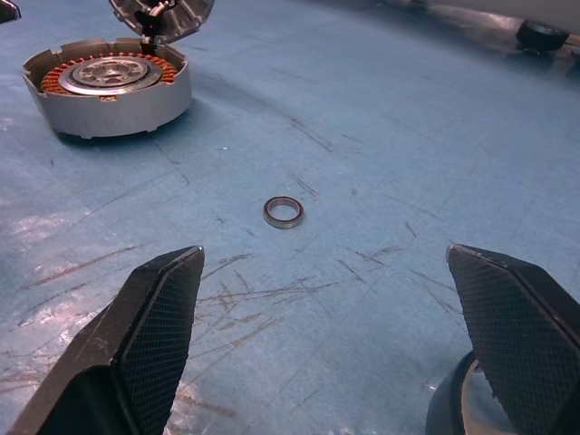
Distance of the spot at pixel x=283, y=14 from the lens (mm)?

Around 420 millimetres

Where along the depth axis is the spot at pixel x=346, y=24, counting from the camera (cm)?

Around 41.3 centimetres

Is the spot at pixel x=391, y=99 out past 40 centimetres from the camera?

No

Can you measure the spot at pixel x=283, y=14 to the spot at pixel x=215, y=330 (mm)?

Around 401 millimetres

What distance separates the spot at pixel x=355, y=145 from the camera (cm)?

Around 23.8 centimetres

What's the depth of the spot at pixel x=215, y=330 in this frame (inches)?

Around 5.4 inches

